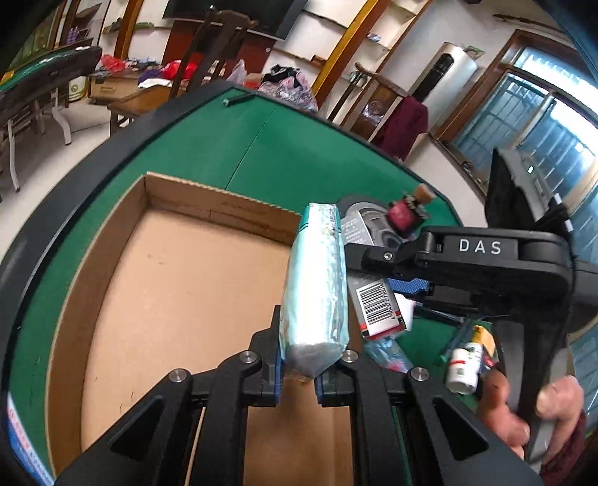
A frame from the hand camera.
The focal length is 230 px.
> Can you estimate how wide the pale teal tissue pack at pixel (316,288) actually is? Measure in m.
about 0.024 m
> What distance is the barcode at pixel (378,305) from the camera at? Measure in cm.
about 14.0 cm
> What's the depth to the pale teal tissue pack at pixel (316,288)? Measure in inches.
about 3.3 in
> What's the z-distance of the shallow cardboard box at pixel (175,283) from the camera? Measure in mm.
about 158 mm
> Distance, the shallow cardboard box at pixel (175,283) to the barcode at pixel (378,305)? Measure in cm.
about 14.7 cm
